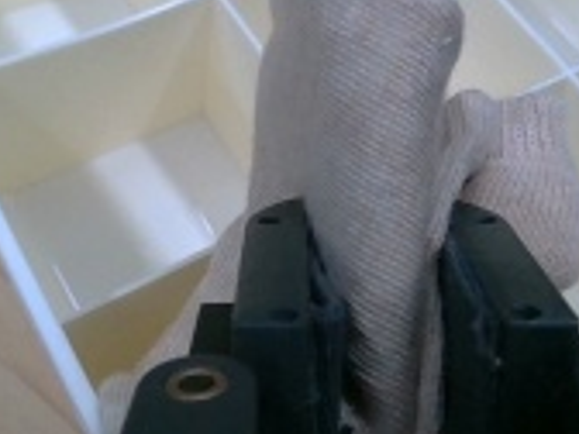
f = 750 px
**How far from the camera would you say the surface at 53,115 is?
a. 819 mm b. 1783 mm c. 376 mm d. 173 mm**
d. 173 mm

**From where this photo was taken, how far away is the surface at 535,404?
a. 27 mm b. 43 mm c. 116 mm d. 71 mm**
d. 71 mm

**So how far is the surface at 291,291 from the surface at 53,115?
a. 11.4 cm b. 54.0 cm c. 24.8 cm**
a. 11.4 cm

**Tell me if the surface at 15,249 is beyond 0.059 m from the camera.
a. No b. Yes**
b. Yes

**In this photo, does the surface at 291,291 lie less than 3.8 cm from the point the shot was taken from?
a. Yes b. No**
b. No

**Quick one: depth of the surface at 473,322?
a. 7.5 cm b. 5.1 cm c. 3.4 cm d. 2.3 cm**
a. 7.5 cm

